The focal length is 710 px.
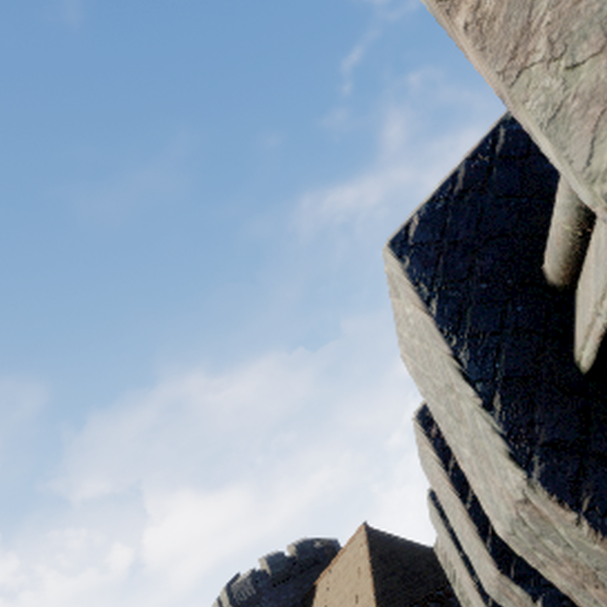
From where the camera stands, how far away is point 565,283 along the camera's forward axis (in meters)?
2.85

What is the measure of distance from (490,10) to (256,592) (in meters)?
56.1

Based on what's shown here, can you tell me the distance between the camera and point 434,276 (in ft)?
10.2

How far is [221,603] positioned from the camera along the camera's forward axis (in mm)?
57439

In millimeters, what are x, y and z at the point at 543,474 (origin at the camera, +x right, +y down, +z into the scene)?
(912, 628, 2682)

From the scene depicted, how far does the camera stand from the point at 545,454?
8.89 feet

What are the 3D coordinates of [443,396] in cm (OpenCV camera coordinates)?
(70, 43, 351)

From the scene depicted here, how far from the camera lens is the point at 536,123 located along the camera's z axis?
1.09 m

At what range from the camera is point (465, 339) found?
9.74 ft

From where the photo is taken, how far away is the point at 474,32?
1182 millimetres

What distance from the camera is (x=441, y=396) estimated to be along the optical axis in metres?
3.58

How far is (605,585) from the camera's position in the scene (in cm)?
296

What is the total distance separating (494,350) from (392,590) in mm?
41473

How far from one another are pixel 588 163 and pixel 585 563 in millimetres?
2387

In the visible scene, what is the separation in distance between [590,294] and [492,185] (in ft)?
3.23

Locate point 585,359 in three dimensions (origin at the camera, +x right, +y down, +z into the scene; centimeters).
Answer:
(110, 22, 267)
